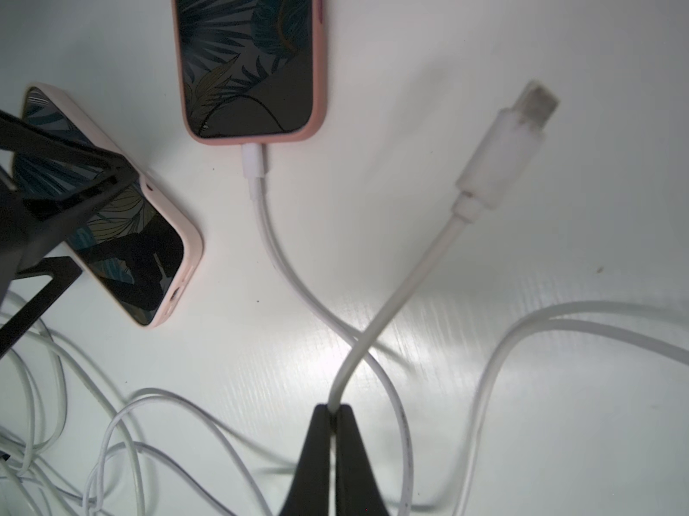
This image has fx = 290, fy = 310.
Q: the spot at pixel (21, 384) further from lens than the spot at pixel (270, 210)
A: Yes.
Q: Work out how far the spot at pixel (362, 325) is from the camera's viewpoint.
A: 14.4 centimetres.
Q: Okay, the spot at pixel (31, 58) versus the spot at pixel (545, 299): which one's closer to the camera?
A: The spot at pixel (545, 299).
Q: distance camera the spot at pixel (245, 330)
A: 16.7 centimetres.
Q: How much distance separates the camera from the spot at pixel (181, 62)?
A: 13.6 centimetres.
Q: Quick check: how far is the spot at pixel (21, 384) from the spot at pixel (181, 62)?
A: 32.2 centimetres.
